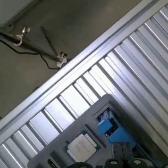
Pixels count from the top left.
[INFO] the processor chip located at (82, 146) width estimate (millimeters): 49
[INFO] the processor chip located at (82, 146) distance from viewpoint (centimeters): 33
